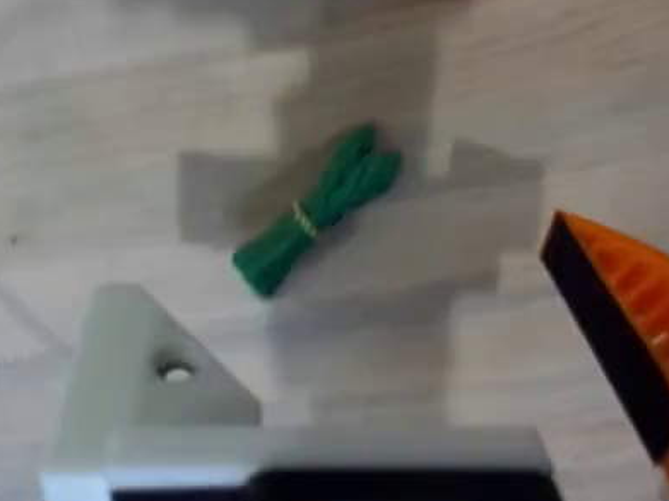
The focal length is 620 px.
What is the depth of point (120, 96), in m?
0.309
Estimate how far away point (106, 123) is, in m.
0.312
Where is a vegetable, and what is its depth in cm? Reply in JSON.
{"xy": [317, 209], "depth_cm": 30.0}
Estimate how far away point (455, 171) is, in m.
0.316
